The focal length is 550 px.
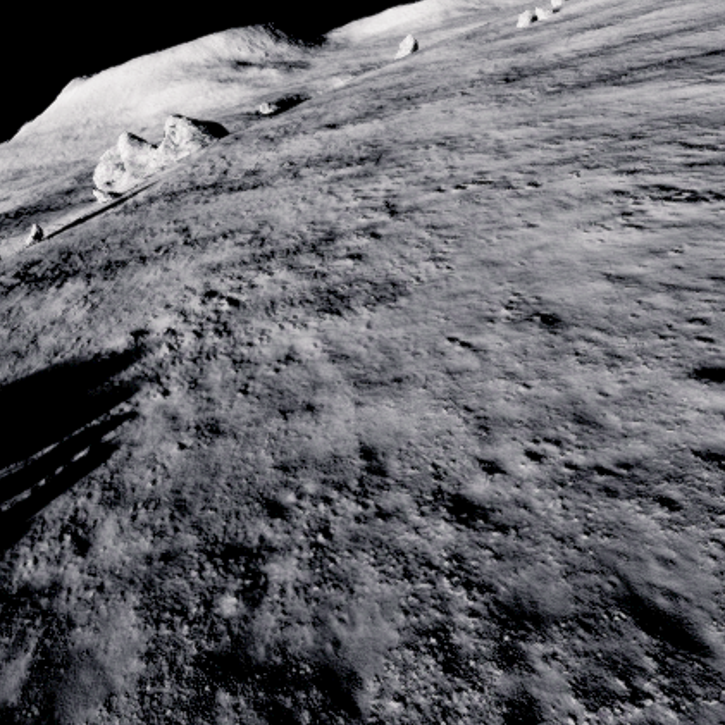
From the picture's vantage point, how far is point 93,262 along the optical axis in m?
34.6

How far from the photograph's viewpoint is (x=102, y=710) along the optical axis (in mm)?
8438

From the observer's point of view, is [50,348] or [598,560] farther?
[50,348]

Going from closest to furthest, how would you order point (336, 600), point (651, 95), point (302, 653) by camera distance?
point (302, 653) → point (336, 600) → point (651, 95)

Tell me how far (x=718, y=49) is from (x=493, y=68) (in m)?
31.6

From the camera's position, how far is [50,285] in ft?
107

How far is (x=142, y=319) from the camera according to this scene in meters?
23.2

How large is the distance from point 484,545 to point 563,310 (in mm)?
7080

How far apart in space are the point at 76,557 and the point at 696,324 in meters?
13.4

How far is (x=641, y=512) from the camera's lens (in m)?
7.71

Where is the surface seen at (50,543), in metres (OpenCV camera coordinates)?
(-6.25, 3.62, 12.48)

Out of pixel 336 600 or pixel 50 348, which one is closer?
pixel 336 600

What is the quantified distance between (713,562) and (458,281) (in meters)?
11.3

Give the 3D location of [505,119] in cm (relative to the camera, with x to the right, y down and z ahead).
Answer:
(953, -1617, 3463)

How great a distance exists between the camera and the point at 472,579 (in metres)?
7.89

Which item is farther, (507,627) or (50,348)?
(50,348)

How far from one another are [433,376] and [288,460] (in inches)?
145

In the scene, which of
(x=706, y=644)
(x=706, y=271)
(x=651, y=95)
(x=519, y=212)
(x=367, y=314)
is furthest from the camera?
(x=651, y=95)

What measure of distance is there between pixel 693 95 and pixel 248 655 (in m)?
31.1

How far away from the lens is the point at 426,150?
3392 cm

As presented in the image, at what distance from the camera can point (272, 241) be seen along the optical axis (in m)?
27.0

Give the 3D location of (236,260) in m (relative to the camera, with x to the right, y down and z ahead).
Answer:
(-5.67, -4.80, 26.20)

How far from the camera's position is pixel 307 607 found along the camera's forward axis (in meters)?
8.63
